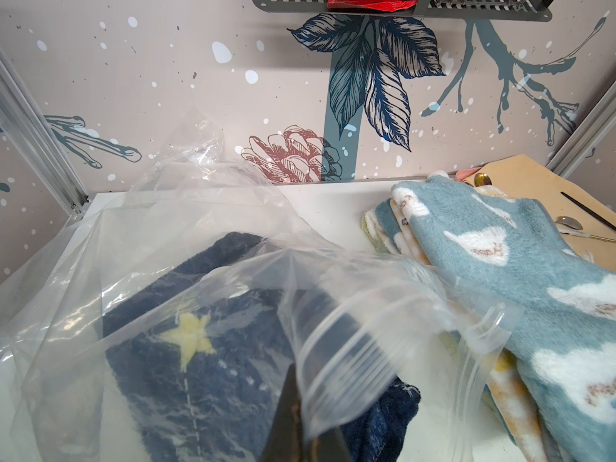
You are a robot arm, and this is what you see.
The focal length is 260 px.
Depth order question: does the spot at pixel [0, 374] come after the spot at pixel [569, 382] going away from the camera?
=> yes
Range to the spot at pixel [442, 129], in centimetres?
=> 62.8
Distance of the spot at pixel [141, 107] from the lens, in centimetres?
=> 47.5
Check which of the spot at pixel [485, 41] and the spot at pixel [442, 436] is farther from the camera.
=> spot at pixel [485, 41]
